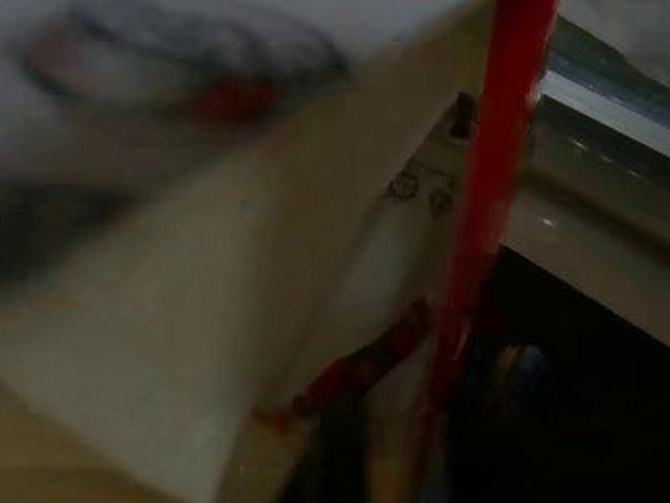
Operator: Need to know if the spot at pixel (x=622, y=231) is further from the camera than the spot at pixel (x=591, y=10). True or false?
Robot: true
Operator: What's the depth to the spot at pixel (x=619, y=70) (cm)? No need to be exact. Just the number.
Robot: 31
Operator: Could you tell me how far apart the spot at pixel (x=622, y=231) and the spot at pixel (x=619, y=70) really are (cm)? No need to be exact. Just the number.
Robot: 28
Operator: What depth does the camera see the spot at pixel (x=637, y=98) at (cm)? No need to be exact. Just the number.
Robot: 31
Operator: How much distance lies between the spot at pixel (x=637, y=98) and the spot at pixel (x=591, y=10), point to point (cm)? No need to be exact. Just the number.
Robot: 5
